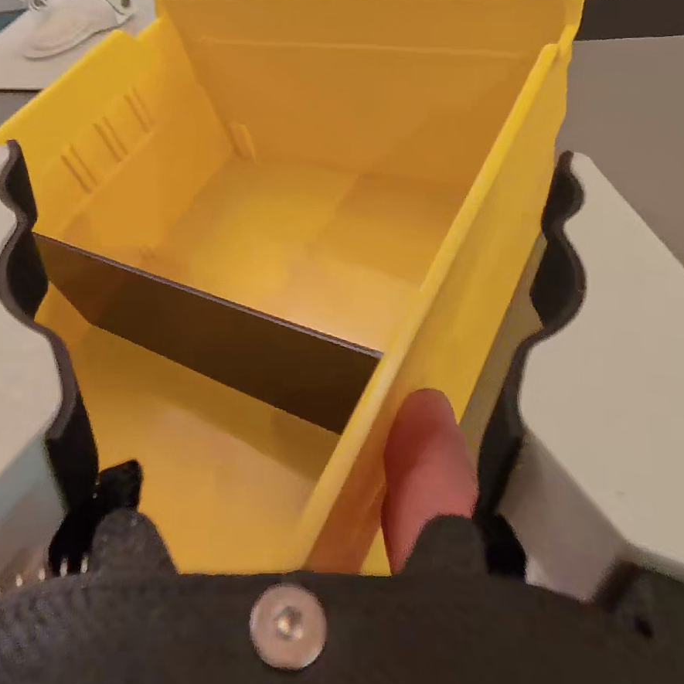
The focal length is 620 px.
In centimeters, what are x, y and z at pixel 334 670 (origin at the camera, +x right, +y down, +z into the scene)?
(-0.1, 2.4, 5.4)

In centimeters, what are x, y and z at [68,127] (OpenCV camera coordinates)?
(-12.7, -9.9, 26.2)

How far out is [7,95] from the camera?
0.491m

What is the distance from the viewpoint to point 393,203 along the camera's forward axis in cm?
29.9

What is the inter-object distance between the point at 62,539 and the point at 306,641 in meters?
0.171

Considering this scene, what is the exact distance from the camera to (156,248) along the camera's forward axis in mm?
321

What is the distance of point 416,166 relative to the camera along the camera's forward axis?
293 millimetres

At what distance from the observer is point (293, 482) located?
23.6cm

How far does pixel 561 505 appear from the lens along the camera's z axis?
7.3cm

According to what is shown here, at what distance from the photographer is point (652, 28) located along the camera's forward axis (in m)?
0.332

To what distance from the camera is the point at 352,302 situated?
27.2 centimetres

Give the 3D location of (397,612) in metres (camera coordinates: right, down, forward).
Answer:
(0.004, 0.021, 0.057)

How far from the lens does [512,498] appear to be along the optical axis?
8.1 cm
